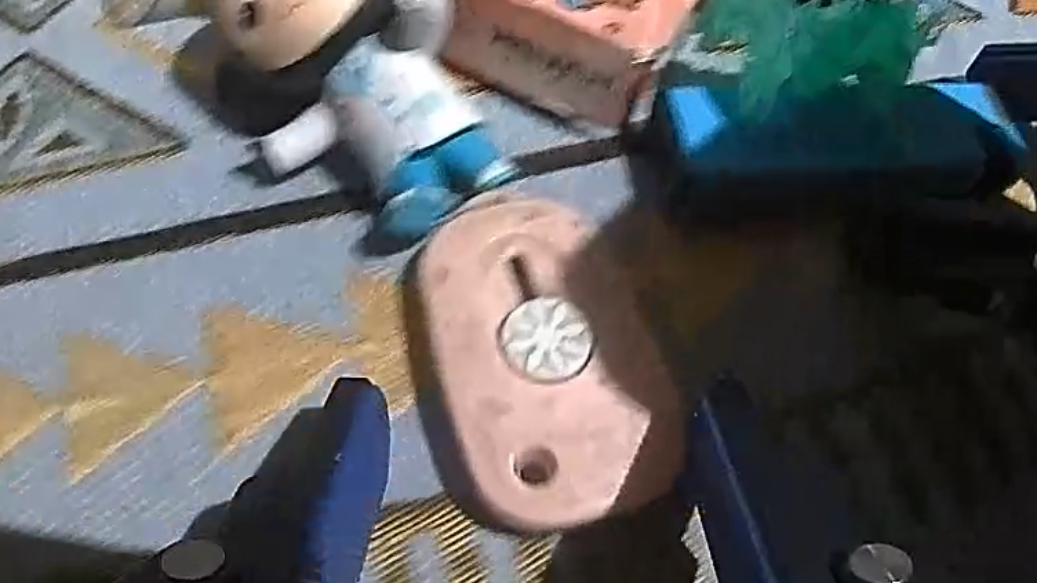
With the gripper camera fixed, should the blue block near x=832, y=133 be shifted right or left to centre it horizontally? left
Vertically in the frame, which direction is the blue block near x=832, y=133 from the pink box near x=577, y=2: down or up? down
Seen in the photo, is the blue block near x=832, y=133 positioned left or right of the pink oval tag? right
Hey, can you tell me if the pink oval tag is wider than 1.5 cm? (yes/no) Yes.
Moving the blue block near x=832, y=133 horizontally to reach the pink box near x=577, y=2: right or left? left
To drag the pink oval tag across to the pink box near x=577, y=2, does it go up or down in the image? up
